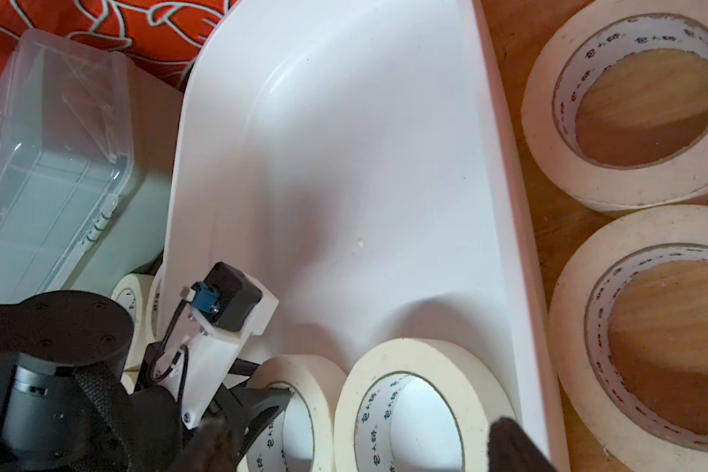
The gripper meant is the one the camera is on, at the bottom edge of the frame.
Prompt: Is the cream masking-tape roll seen at (673, 13) less than 600 mm from the gripper's fingertips?
Response: yes

